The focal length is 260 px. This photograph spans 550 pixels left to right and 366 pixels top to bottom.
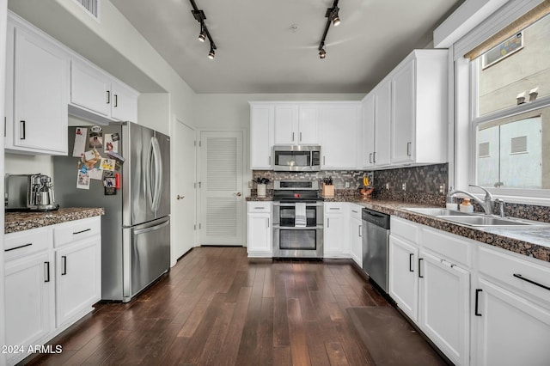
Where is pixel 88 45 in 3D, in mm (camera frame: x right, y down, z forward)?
(-1637, -1208, 2285)

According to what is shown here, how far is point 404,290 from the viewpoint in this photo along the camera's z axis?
2.21 meters

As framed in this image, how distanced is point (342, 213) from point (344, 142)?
3.81ft

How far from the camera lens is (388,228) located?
2.55m

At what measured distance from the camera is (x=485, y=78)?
7.54 feet

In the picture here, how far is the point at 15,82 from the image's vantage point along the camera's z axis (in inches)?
73.7

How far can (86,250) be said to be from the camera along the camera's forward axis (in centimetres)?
220

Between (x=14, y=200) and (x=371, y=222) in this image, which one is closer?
(x=14, y=200)

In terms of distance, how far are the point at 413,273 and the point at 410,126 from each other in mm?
1449

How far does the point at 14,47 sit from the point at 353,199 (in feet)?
12.3

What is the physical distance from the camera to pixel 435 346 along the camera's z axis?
1.84 meters

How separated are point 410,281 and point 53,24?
11.2 ft

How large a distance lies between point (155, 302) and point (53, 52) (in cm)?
238

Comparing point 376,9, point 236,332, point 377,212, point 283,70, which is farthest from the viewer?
point 283,70

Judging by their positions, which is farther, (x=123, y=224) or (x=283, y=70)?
(x=283, y=70)

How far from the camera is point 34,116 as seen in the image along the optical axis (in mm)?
2010

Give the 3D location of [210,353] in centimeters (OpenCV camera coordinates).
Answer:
(-43, 116, 177)

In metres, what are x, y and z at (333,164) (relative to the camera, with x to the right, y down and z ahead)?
(0.93, -0.30, 4.20)

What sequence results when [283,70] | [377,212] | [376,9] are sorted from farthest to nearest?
[283,70], [377,212], [376,9]

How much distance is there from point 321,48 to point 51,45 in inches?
99.5

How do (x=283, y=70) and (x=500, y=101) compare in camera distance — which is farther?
(x=283, y=70)

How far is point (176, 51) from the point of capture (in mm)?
3152

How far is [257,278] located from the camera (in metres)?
3.13
